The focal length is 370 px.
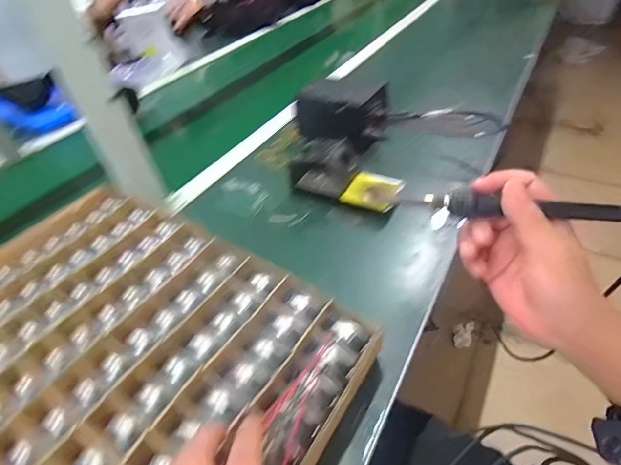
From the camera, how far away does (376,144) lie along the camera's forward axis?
0.651 m

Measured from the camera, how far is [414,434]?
20.30 inches

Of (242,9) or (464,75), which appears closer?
(242,9)

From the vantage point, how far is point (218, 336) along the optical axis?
360 millimetres

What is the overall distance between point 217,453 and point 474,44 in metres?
1.565

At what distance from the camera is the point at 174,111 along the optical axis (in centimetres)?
127.0

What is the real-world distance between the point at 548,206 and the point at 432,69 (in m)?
1.450

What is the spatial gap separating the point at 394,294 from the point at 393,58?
1.371m

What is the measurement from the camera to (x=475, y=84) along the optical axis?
4.830ft

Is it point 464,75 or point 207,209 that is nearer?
point 207,209

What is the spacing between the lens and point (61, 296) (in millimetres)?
407

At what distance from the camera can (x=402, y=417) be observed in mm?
526

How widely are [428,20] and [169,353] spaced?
154.1cm

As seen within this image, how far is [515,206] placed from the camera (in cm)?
25.4

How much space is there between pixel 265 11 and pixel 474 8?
0.758 metres

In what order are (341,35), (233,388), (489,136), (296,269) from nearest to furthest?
(233,388) < (296,269) < (489,136) < (341,35)

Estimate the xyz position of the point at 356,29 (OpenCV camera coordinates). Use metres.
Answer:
(0.245, -1.083, 1.922)

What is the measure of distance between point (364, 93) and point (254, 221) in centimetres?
49.2

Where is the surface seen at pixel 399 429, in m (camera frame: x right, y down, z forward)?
(0.124, 0.275, 0.521)

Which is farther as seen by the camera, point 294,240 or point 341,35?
point 341,35

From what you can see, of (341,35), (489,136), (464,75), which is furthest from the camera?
(341,35)

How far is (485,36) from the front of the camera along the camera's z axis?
1.321m

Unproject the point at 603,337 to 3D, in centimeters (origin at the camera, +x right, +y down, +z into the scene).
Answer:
(21.9, 7.9, 27.4)
